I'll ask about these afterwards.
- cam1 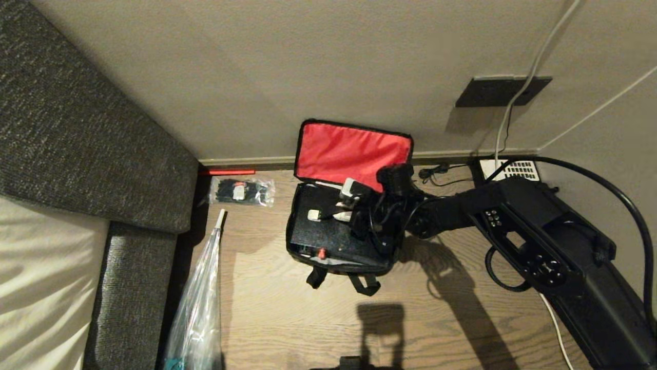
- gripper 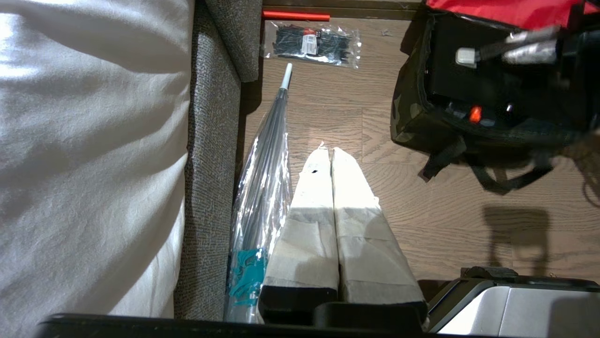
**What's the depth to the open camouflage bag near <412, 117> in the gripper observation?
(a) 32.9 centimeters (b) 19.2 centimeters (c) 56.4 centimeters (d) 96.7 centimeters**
(c) 56.4 centimeters

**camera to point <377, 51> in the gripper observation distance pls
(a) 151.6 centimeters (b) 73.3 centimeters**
(b) 73.3 centimeters

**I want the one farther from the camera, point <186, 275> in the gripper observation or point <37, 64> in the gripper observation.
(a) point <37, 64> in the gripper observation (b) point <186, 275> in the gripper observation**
(b) point <186, 275> in the gripper observation

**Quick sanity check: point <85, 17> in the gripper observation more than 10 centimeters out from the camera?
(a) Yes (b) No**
(a) Yes

